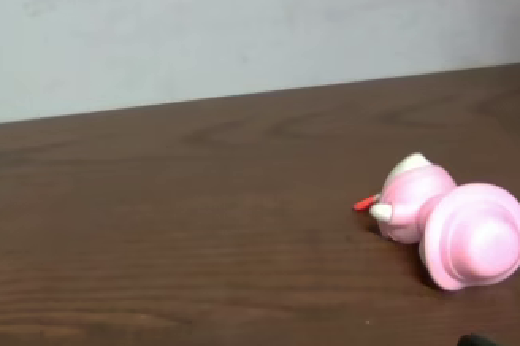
Q1. To bring the pink toy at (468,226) to the middle of the view, should the image content be dragged right or left?
A1. left

Q2. Relative to the pink toy, is steering to the right a move away from or toward it?
A2. toward

